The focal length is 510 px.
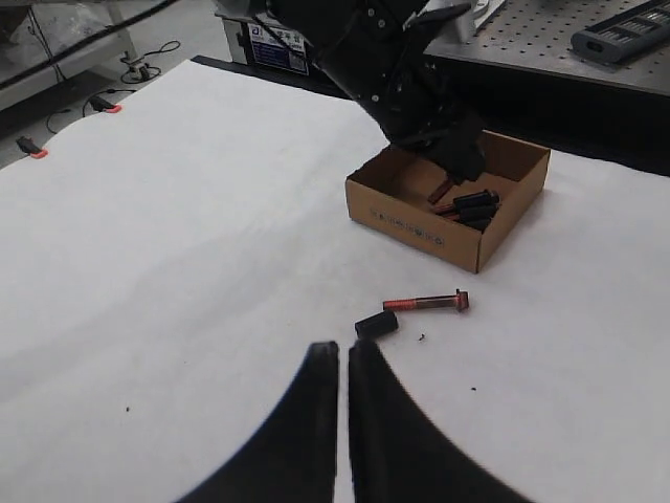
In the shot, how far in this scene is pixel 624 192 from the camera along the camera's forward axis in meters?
0.529

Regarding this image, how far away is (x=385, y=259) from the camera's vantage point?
1.630ft

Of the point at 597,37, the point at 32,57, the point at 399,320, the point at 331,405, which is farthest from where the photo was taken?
the point at 32,57

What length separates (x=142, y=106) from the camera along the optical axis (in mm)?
775

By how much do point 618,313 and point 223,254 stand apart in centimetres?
36.5

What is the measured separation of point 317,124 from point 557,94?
299mm

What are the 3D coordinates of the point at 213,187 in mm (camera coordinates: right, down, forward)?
(-152, -50, 613)

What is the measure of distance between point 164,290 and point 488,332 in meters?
0.302

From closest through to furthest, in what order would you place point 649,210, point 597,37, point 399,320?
point 399,320 < point 649,210 < point 597,37

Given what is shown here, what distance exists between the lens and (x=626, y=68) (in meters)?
0.598

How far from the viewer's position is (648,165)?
568mm

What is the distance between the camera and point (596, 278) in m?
0.454

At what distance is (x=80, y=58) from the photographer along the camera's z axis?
7.386ft

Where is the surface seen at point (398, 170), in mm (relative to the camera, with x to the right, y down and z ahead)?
(66, -66, 583)

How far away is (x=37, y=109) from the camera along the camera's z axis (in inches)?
91.73

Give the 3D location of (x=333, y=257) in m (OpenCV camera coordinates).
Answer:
(-0.007, 0.028, 0.507)

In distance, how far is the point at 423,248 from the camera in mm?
494

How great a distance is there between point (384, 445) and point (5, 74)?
8.396ft

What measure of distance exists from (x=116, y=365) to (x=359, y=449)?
1.370ft

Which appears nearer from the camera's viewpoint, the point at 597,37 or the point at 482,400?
the point at 482,400

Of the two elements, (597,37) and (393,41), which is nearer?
(393,41)

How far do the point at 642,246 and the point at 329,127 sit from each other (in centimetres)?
38.7

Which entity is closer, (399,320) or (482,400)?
(482,400)
